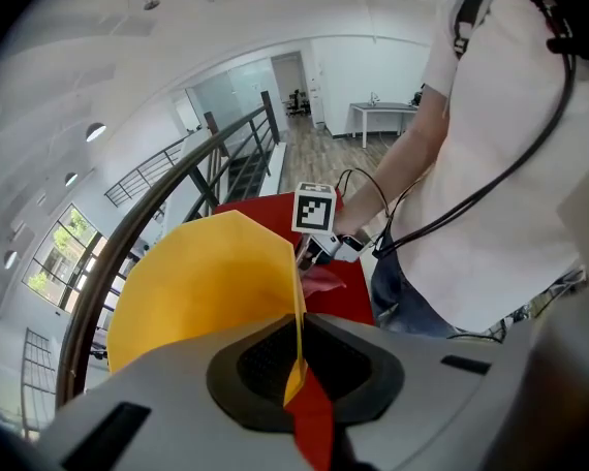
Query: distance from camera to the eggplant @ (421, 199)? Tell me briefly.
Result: I can't answer that: there isn't an eggplant in the photo.
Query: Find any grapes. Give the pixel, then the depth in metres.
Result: I don't see the grapes anywhere in the frame.
